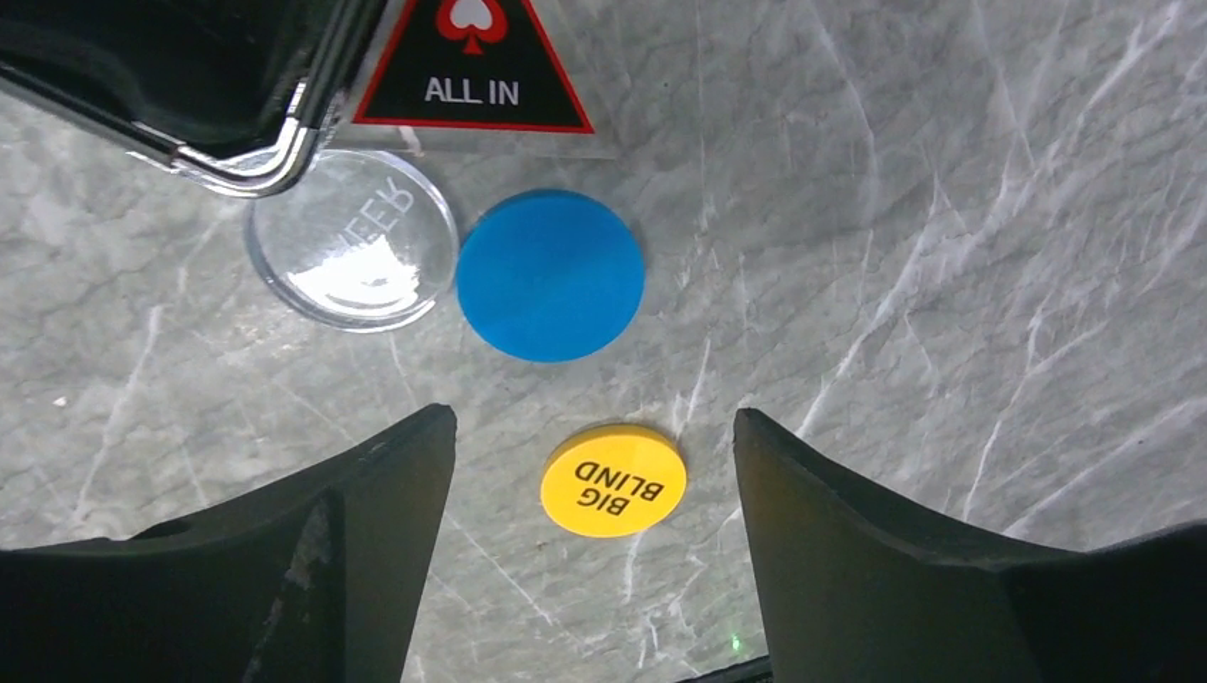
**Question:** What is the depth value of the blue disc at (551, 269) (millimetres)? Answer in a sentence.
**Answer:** The blue disc at (551, 269) is at a depth of 163 millimetres.

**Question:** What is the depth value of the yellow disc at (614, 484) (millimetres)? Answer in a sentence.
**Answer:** The yellow disc at (614, 484) is at a depth of 211 millimetres.

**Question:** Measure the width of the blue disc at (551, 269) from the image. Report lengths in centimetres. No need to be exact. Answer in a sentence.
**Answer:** The blue disc at (551, 269) is roughly 5 centimetres across.

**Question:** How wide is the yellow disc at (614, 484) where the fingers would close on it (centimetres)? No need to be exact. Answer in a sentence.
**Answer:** The yellow disc at (614, 484) is approximately 5 centimetres in width.

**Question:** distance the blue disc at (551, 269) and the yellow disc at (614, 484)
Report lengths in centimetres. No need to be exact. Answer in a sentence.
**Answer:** The blue disc at (551, 269) and the yellow disc at (614, 484) are 8 centimetres apart.

